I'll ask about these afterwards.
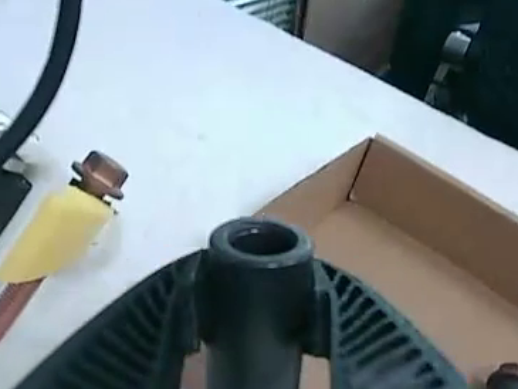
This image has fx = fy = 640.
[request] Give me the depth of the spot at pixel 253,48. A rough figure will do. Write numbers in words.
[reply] forty-eight centimetres
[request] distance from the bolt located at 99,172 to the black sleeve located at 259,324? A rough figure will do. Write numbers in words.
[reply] twelve centimetres
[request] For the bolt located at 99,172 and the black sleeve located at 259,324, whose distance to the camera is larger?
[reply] the bolt
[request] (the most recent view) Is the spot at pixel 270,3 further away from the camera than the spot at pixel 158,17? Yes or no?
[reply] yes
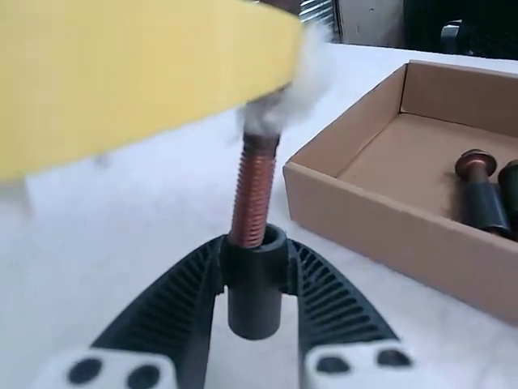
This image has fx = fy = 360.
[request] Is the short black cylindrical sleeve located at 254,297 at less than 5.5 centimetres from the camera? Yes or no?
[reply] no
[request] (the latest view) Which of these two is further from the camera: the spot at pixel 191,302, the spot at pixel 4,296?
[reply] the spot at pixel 4,296
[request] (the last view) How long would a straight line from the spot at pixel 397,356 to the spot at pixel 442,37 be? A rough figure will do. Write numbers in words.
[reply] seventy-four centimetres
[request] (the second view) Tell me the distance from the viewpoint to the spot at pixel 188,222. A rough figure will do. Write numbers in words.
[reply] twenty-three centimetres
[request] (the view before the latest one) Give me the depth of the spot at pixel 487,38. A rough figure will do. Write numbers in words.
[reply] seventy-two centimetres
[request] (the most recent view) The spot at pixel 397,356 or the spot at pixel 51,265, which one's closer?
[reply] the spot at pixel 397,356
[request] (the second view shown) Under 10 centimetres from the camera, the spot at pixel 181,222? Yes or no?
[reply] no
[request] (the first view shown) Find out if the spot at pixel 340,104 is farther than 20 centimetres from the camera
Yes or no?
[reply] yes
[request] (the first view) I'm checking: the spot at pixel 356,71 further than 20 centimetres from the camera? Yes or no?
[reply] yes
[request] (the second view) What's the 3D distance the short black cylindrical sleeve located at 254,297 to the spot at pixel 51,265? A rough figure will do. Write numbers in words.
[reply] sixteen centimetres
